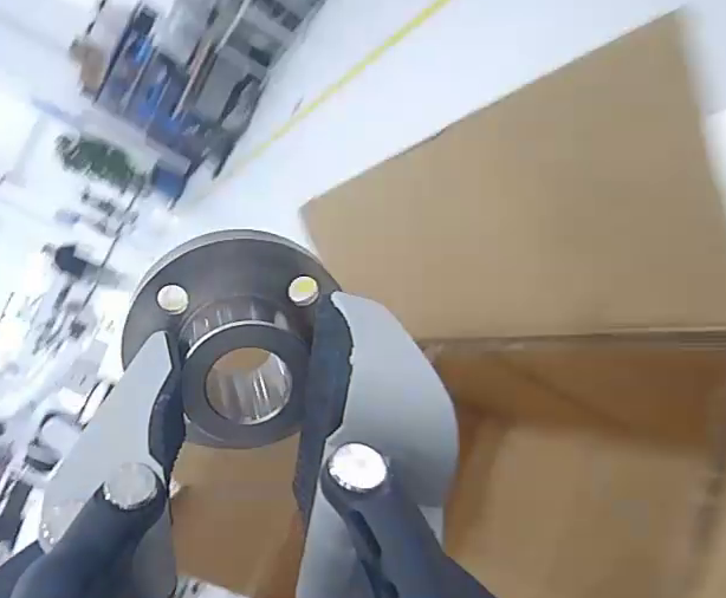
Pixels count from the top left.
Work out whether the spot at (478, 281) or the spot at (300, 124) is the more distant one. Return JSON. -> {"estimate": "spot at (300, 124)"}
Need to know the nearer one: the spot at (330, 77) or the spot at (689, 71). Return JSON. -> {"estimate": "spot at (689, 71)"}
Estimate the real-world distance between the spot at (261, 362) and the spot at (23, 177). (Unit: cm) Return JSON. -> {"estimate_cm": 798.9}
